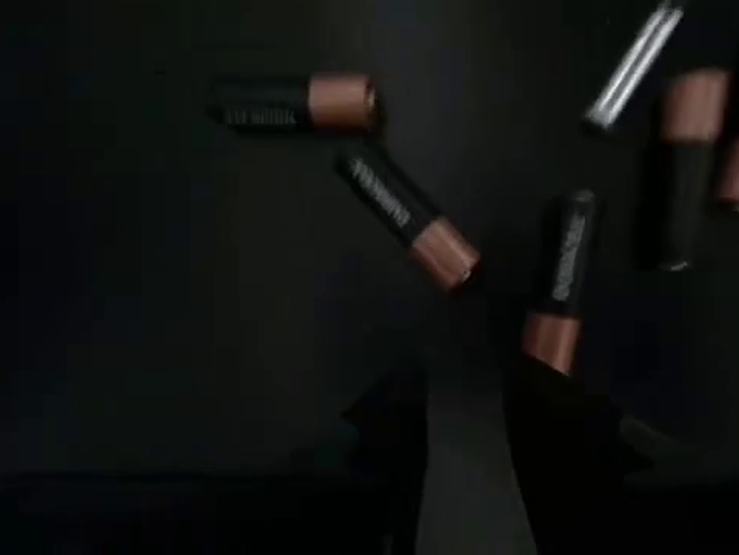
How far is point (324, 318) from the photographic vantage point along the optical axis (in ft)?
0.50

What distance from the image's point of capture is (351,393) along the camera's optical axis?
0.500 ft

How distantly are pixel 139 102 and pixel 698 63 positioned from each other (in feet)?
0.55

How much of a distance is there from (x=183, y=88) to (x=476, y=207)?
99 millimetres

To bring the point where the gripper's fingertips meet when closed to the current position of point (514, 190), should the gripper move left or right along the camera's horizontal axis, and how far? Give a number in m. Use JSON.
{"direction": "right", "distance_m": 0.021}

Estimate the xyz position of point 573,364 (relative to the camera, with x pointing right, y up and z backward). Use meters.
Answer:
(0.058, -0.025, -0.137)

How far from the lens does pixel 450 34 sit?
142 millimetres

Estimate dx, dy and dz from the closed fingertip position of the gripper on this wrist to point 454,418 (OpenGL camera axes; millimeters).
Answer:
(5, -23, -38)

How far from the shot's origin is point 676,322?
130mm

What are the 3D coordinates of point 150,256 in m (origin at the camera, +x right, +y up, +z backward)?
(-0.070, 0.007, -0.166)

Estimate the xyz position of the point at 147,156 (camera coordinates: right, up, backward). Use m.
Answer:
(-0.070, 0.038, -0.165)

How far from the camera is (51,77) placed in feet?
0.56

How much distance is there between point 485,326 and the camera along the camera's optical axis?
142 millimetres

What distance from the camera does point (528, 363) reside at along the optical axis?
92mm

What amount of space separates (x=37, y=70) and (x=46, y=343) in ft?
0.29

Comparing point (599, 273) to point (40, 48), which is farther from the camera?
point (40, 48)

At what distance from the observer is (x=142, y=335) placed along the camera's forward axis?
16.8cm

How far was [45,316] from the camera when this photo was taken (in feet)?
0.58

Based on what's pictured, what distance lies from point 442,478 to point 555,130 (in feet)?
0.35

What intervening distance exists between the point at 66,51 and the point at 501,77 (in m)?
0.14

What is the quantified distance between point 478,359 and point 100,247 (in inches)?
4.97

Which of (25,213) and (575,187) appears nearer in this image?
(575,187)

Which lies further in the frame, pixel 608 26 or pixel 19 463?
pixel 19 463

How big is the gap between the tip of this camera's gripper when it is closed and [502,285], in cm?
4.1

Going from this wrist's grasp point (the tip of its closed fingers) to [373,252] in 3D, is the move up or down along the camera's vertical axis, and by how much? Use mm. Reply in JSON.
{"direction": "up", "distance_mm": 26}
